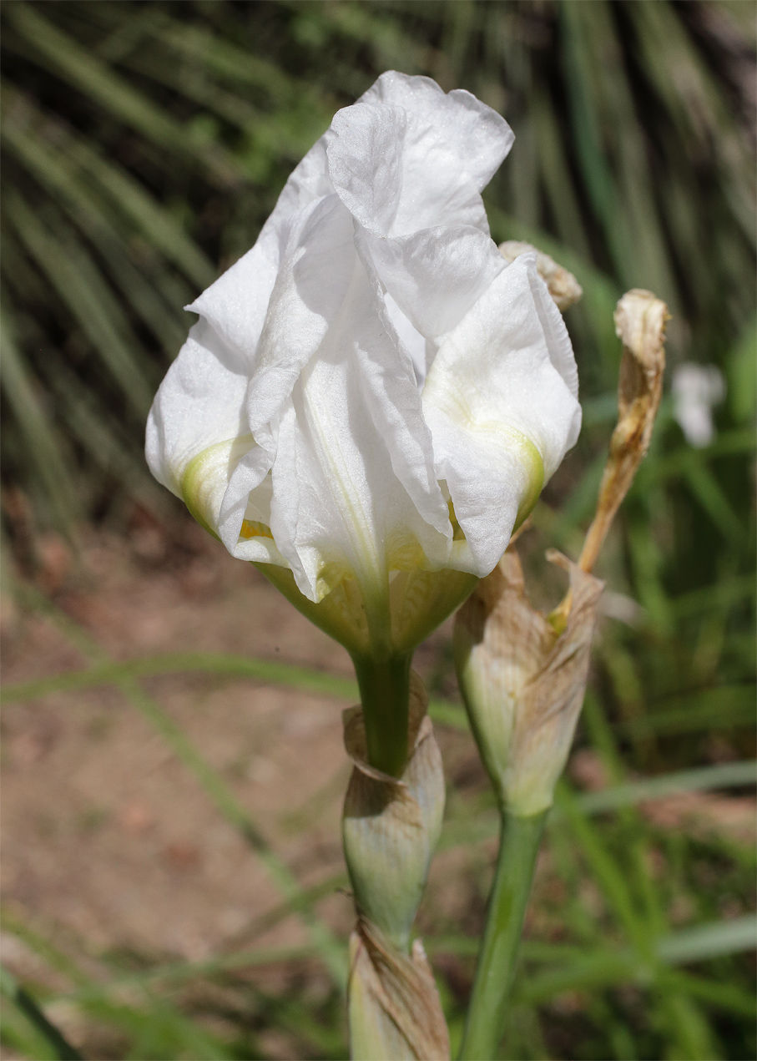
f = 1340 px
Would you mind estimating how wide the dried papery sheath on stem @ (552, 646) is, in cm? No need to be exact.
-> 2 centimetres
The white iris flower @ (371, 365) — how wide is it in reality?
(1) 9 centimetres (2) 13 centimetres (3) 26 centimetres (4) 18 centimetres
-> (1)
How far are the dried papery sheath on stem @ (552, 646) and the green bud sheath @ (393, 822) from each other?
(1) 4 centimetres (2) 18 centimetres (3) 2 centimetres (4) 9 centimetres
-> (1)
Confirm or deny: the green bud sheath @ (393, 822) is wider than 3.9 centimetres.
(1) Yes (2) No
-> (2)
